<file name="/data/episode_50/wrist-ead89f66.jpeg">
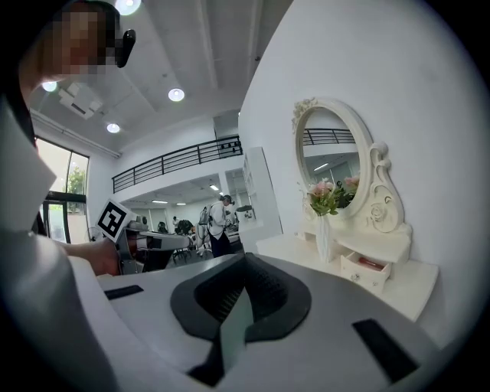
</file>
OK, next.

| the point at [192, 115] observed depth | 3.6 m. |
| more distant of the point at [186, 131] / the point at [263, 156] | The point at [186, 131]. |
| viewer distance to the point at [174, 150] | 3.7 m. |
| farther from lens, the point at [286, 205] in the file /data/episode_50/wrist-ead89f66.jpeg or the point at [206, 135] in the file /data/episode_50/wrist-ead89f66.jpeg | The point at [206, 135] in the file /data/episode_50/wrist-ead89f66.jpeg. |
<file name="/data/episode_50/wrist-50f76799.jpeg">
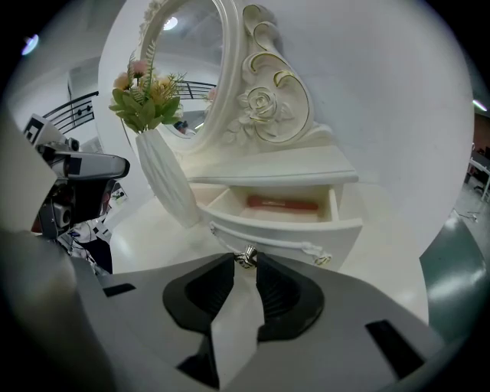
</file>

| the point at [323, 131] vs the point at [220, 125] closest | The point at [323, 131]. |
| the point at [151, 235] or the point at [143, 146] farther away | The point at [151, 235]. |
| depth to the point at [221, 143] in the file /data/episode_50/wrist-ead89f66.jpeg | 3.7 m. |
